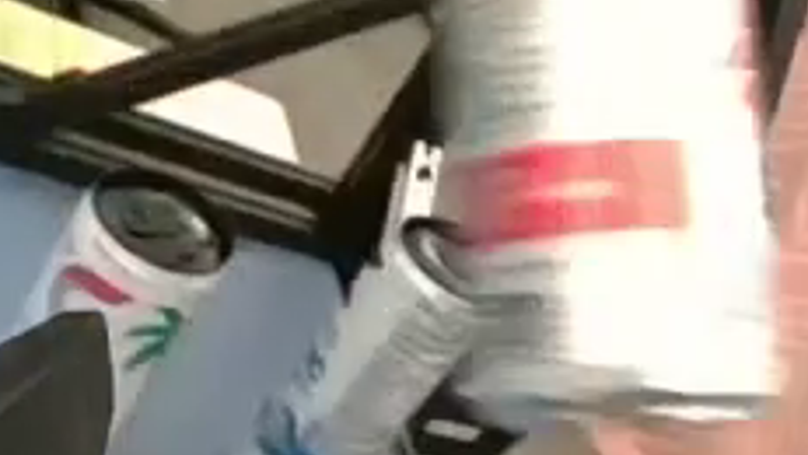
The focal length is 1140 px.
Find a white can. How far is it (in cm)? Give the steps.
Pixel: (145, 253)
Endpoints: (53, 250), (184, 331)
Apparent span = sqrt((184 - 53)^2 + (331 - 250)^2) = 154 px
True span ≈ 5.6 cm
Depth = focal length * true span / apparent span = 1140 * 5.6 / 154 = 41.5 cm
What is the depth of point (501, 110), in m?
0.197
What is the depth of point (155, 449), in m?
0.554
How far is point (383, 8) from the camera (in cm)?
65.7
